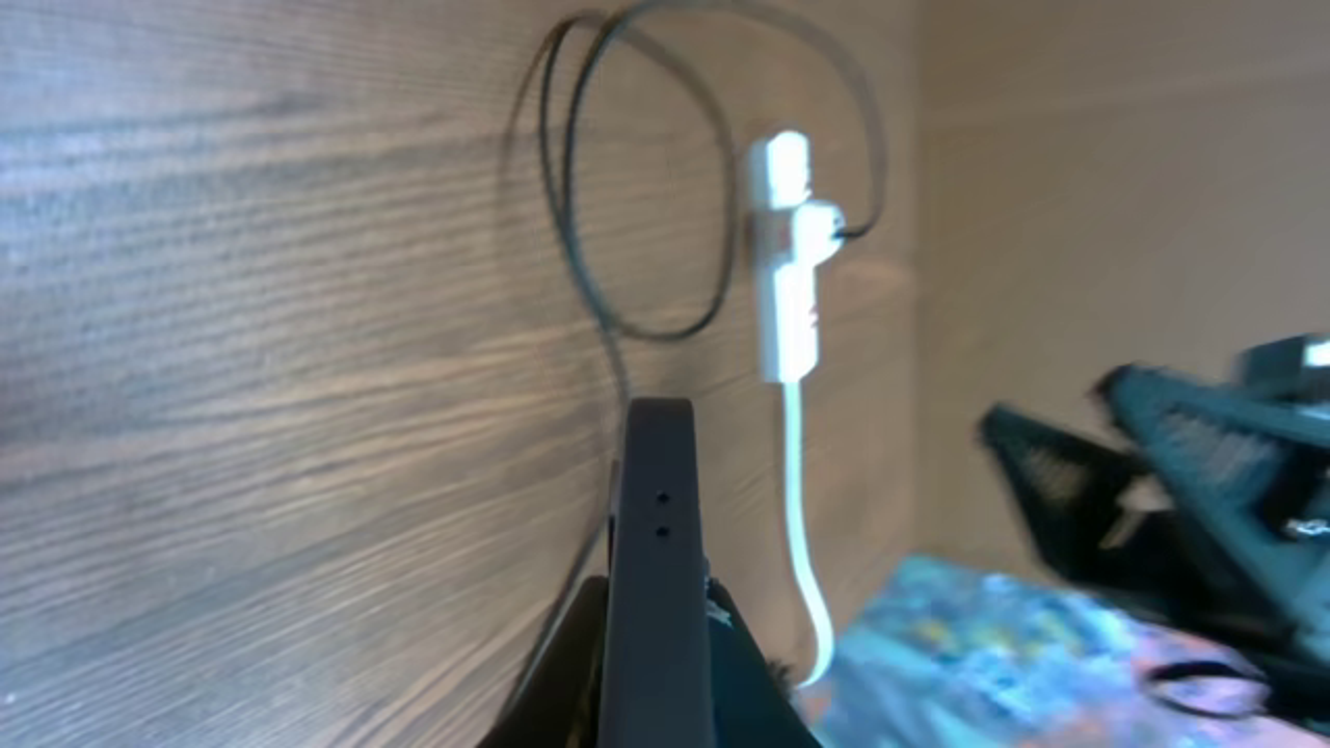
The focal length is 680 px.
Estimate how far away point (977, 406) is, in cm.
89.0
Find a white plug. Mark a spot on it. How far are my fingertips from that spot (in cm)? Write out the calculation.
Where the fingertips would meet: pixel (660, 613), depth ≈ 9.5 cm
White plug: pixel (796, 221), depth ≈ 53.5 cm
Ahead = object depth - fingertip depth = 53.5 - 9.5 = 44.0 cm
Right of the fingertips ≈ 10.4 cm
Down from the fingertips ≈ -15.5 cm
Total distance = sqrt(ahead^2 + right^2 + down^2) = sqrt(44.0^2 + 10.4^2 + (-15.5)^2) = 47.8 cm
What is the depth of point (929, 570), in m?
1.004
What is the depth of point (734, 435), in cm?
57.4
